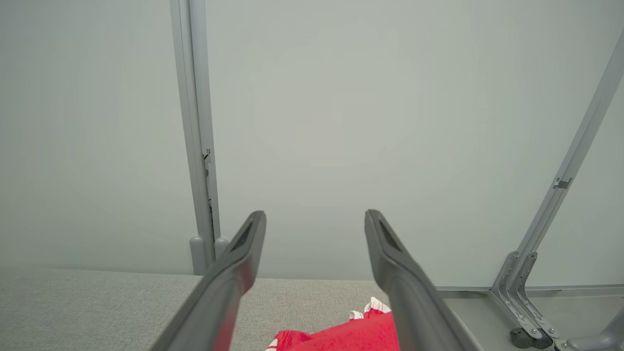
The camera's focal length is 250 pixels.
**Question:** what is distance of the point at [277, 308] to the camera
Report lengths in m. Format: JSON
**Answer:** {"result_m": 0.350}

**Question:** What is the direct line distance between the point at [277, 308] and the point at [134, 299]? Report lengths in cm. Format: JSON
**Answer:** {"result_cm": 20.6}

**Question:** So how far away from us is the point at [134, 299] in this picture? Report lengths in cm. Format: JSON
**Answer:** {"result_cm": 34.1}

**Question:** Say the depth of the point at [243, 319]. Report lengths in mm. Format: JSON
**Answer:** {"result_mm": 325}

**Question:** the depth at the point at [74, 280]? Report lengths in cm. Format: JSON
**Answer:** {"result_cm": 36.6}

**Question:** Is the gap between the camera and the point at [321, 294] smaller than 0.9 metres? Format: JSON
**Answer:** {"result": true}

